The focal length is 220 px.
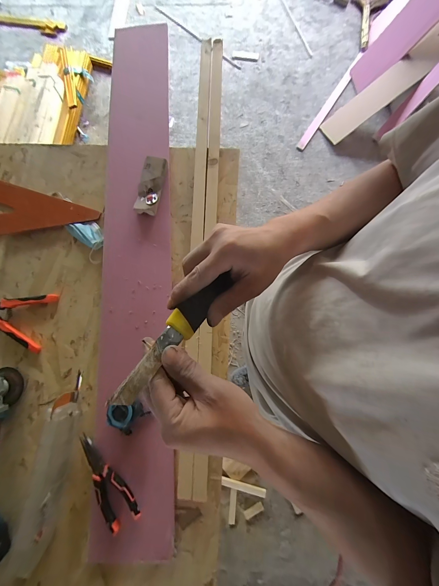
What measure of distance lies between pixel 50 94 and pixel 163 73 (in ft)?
4.82

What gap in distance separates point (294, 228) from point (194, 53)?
2.41 m

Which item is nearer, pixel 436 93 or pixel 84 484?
pixel 84 484

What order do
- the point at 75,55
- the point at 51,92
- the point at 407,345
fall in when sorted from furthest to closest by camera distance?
the point at 75,55
the point at 51,92
the point at 407,345

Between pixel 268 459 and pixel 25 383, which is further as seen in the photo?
pixel 25 383

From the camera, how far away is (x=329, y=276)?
0.797ft

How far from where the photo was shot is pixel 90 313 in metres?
0.55

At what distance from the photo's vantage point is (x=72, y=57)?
1.82 meters

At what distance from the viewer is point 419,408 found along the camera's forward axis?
13.7cm

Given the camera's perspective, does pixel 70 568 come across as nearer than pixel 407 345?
No

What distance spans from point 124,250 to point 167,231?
0.380 ft

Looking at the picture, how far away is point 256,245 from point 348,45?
2437mm

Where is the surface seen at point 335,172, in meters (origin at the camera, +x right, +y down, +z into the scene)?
(0.771, -0.800, 1.494)

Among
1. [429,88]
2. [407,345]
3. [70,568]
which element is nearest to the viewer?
[407,345]

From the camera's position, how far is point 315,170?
150.7 centimetres

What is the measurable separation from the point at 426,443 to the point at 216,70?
875 millimetres

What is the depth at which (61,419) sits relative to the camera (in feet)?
1.47

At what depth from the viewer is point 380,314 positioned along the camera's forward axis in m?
0.18

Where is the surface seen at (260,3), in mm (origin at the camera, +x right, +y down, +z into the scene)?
(331, -2335, 1815)

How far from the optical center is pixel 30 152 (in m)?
0.64

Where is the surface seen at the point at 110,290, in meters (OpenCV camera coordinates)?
(-0.265, -0.005, 0.545)

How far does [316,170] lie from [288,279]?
1557 mm

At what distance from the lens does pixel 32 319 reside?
547mm
